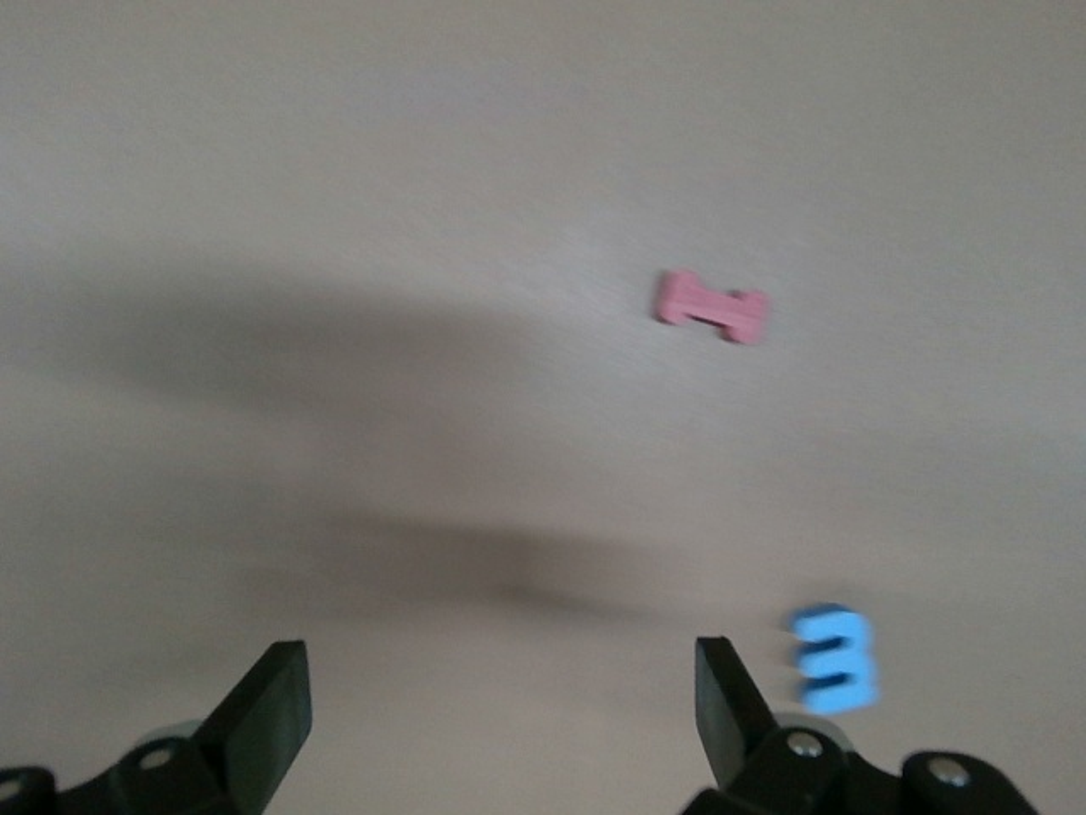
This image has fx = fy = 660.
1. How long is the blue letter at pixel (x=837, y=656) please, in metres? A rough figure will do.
Around 0.04 metres.
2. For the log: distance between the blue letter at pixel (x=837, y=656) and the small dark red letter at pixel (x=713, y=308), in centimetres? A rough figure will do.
Around 13 centimetres.
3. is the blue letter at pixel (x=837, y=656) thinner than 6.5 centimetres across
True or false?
True.
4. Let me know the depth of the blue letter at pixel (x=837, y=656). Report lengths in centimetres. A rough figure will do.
Around 23 centimetres.
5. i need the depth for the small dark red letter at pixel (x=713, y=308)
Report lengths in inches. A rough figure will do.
Around 8 inches.
